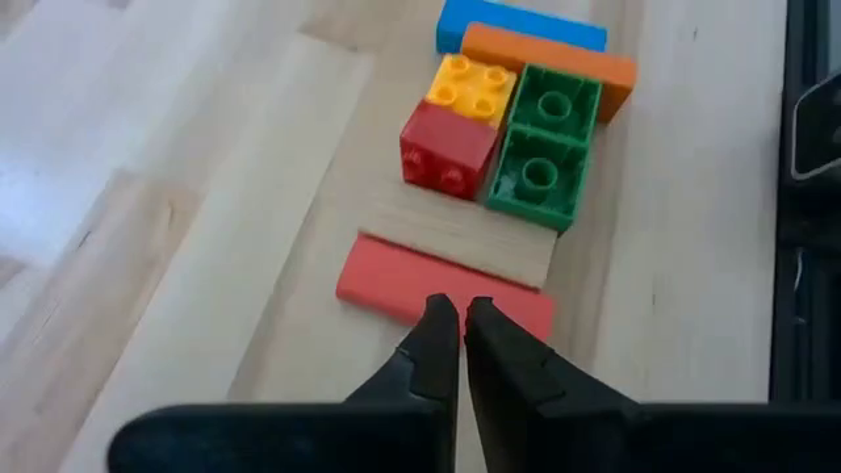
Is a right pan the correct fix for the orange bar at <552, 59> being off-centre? Yes
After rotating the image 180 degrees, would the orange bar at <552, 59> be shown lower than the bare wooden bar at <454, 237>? Yes
